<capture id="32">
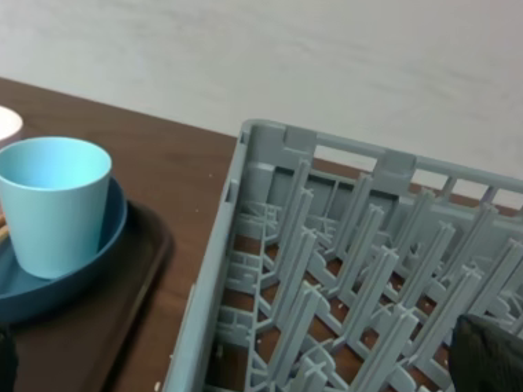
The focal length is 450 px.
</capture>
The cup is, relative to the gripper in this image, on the left.
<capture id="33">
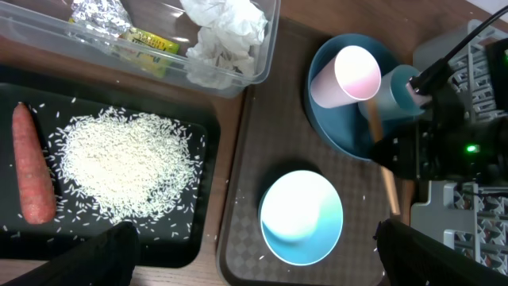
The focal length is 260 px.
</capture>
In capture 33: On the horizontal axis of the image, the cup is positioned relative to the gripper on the right.
